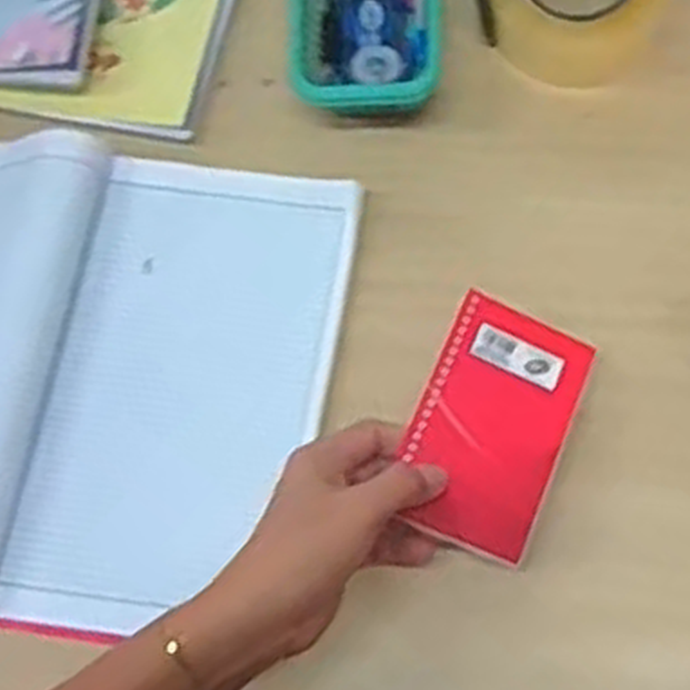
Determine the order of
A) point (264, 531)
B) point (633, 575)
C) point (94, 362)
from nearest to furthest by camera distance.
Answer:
point (264, 531) → point (633, 575) → point (94, 362)

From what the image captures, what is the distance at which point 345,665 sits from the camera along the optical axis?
60.9 centimetres

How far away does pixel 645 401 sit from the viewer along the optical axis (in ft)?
2.020

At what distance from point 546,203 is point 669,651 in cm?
27.4

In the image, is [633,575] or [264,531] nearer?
[264,531]

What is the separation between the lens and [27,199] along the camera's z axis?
0.694 meters

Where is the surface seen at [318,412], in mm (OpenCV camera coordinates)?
(-13, 39, 641)

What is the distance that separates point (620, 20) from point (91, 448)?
403mm

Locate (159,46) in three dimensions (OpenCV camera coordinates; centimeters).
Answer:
(-11.5, -19.1, 73.2)

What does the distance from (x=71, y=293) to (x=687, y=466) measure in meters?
0.373

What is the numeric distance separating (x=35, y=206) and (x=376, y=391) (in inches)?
9.16

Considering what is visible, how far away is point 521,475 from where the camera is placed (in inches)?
22.74

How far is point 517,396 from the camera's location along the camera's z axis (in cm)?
59.5

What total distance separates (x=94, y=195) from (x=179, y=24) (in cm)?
13.2

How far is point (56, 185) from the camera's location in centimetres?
69.5

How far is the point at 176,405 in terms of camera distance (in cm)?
65.4

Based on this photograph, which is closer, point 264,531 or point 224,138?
point 264,531

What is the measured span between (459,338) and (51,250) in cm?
25.5

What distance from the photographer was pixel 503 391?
59.4 cm

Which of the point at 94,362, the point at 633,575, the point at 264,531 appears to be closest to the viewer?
the point at 264,531

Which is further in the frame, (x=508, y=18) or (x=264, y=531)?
(x=508, y=18)

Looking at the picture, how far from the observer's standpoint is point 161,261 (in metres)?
0.684

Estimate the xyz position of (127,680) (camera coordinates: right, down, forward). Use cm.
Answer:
(-9.2, 14.6, 50.2)
